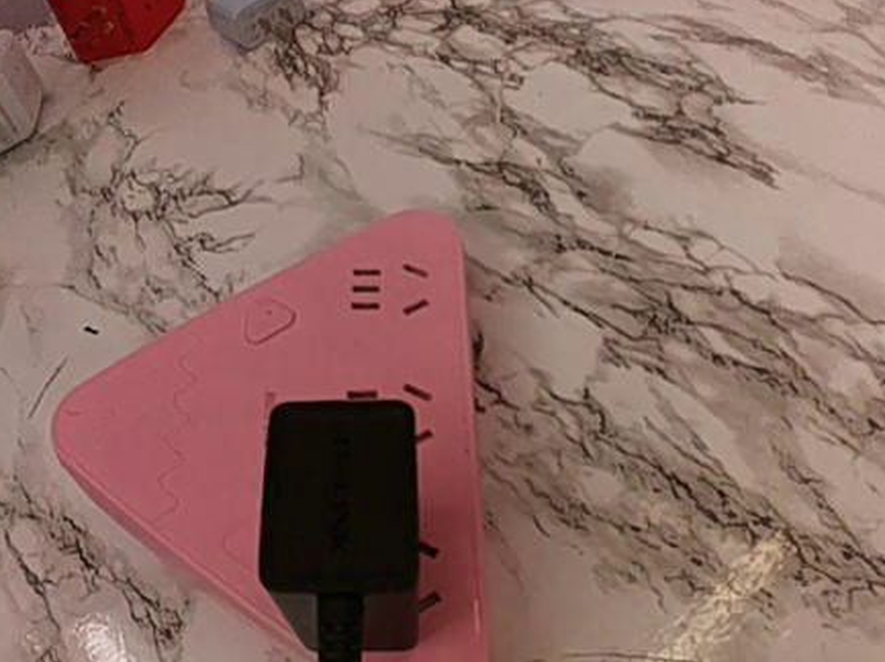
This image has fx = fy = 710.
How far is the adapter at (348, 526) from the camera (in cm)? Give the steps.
True span ≈ 2.5 cm
Endpoints: (262, 526), (417, 526)
Apparent span = 417 - 262 = 155 px
Depth = focal length * true span / apparent span = 710 * 2.5 / 155 = 11.5 cm
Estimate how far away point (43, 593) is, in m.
0.20
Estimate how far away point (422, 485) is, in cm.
16.9
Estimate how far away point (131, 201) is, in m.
0.28
